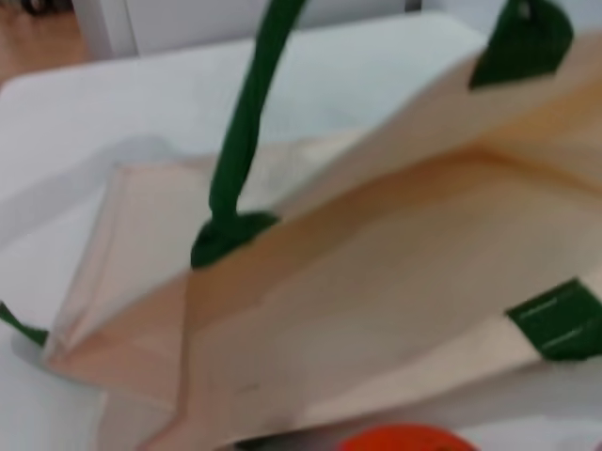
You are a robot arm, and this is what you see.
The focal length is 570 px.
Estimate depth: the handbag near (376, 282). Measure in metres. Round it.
Depth: 0.34 m.

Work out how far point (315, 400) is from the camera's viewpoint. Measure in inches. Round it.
It's about 11 in away.

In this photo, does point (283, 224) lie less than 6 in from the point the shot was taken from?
Nope.

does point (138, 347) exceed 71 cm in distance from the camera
Nope.

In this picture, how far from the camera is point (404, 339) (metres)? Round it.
About 0.31 m from the camera.

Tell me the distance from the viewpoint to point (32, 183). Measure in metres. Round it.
That's 0.49 m.

